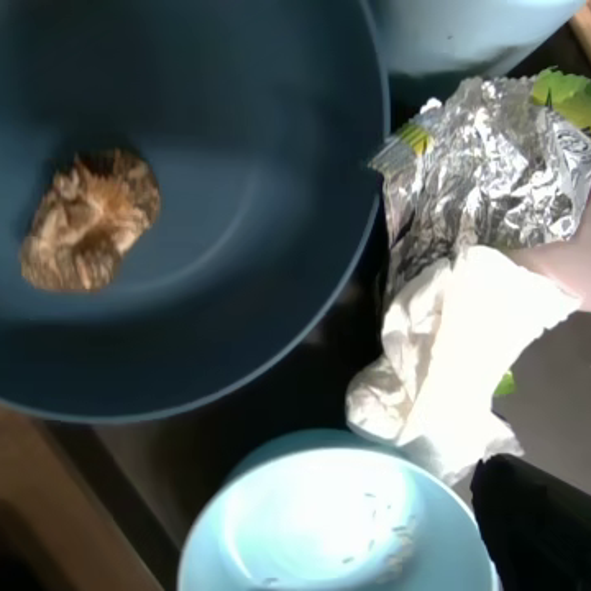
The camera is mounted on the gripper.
Give the two-axis move, ignoring depth, that centers the gripper on the brown food scrap located at (99, 207). [cm] Leave out the unit. Use signs: + is right and up. -5, +1
How far does the hand have to reach forward to get level with the small pale blue bowl located at (329, 517), in cm? Leave out the unit. 10
Robot self-check: advance 20 cm in gripper direction; still short of the brown food scrap located at (99, 207)? Write 1 for yes and 0 for no. 0
How should the TCP move vertically in its camera image, up or down, to point straight at the small pale blue bowl located at (329, 517)? down
How big is the sideways gap from the hand to the small pale blue bowl located at (329, 517), and which way, in cm? Leave out the unit. Count right as positive. +5
